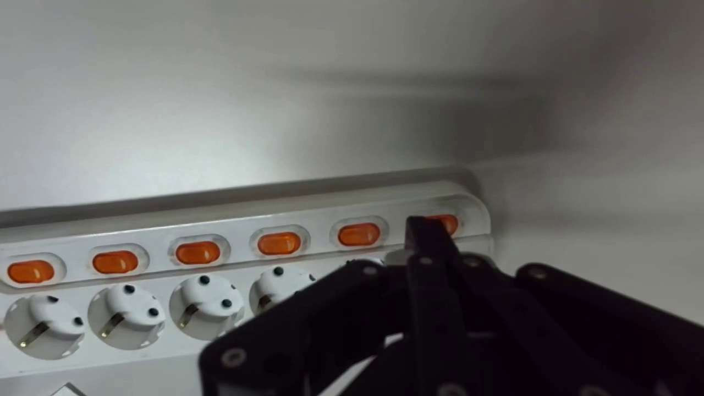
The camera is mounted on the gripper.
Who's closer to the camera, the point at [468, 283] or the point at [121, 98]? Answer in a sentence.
I'd say the point at [468, 283].

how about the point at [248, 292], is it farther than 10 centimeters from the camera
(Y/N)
Y

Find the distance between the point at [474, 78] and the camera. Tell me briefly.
Depth: 23 centimeters.

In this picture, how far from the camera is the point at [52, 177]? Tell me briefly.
23 centimeters.

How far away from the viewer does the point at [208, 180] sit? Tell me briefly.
Looks like 24 centimeters.

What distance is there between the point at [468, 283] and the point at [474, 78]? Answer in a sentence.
My estimate is 15 centimeters.

